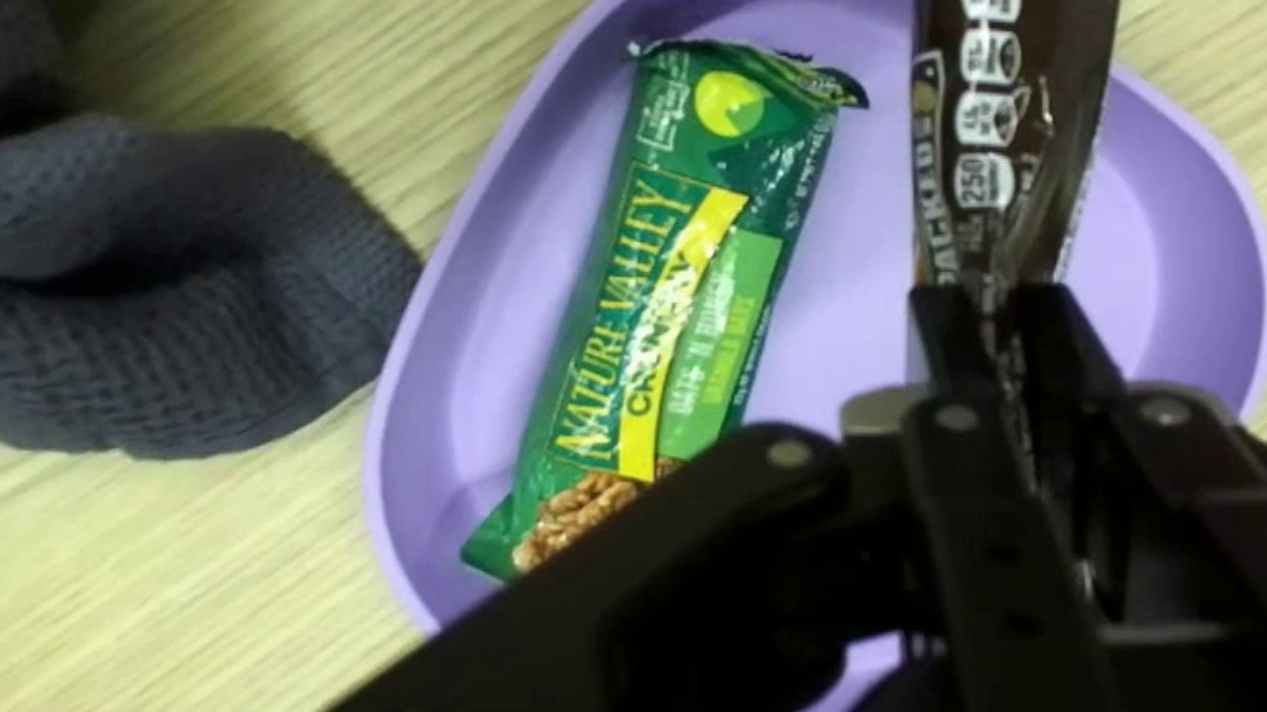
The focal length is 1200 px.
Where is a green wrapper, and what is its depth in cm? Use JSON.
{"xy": [734, 108], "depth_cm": 24.7}
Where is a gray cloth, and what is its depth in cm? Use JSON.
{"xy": [41, 272], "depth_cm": 21.8}
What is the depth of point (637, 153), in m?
0.248
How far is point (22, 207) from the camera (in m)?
0.193
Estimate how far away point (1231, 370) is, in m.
0.286
